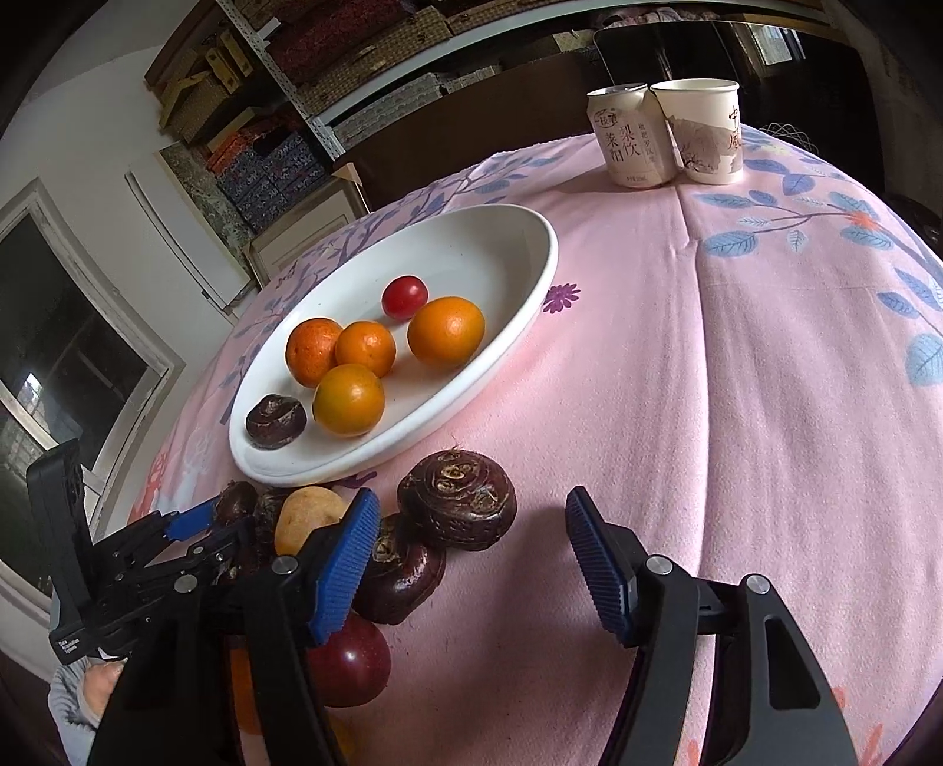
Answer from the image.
If the two objects were slid sideways until they lined up along the camera's line of sight, which would be blocked from view, the paper cup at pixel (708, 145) or the dark chestnut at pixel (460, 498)?
the paper cup
Were the two exactly the same model, which would appear bigger in this gripper's view, the dark chestnut or the tomato at pixel (404, 296)?
the dark chestnut
Would a gripper entering from the left border of the photo reach the paper cup sooner than one entering from the right border?
no
Which side of the paper cup do I nudge, left or right, so it ends up farther from the middle of the image?
left
Which of the paper cup or the tomato at pixel (404, 296) leaves more empty space between itself and the top of the image?
the tomato
